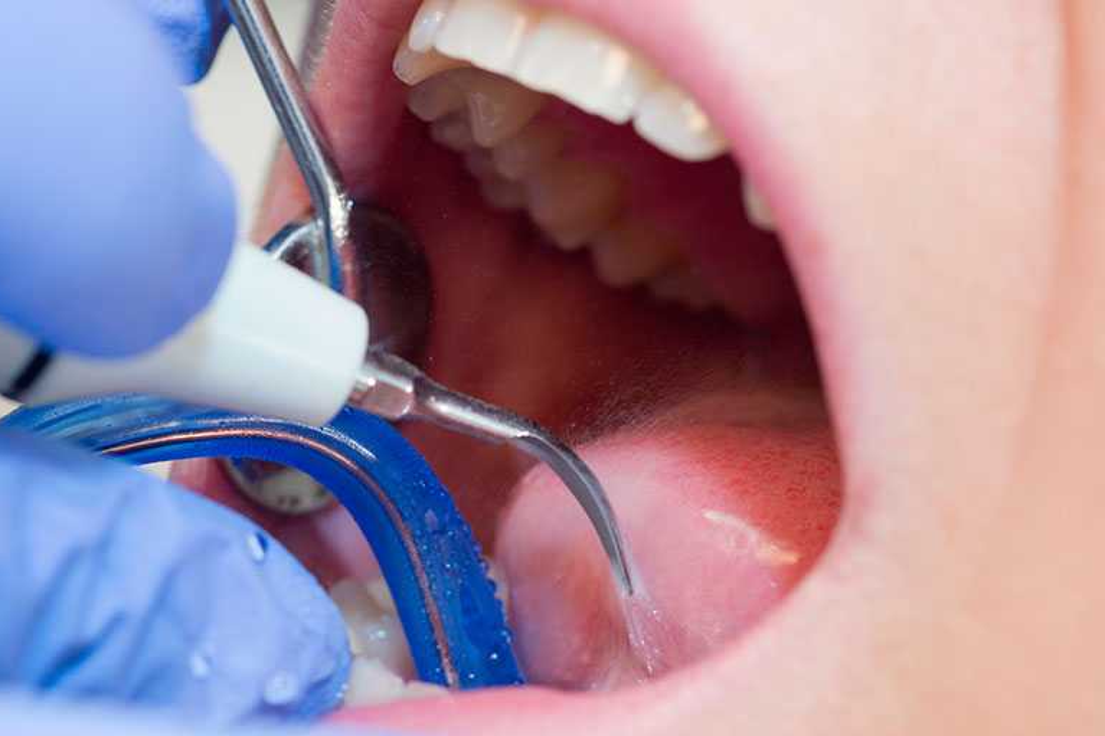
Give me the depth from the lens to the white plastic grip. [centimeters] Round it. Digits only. 16
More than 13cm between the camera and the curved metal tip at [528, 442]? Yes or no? Yes.
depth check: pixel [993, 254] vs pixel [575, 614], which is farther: pixel [575, 614]
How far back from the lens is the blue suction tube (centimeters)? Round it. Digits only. 21
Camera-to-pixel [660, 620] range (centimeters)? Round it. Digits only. 20
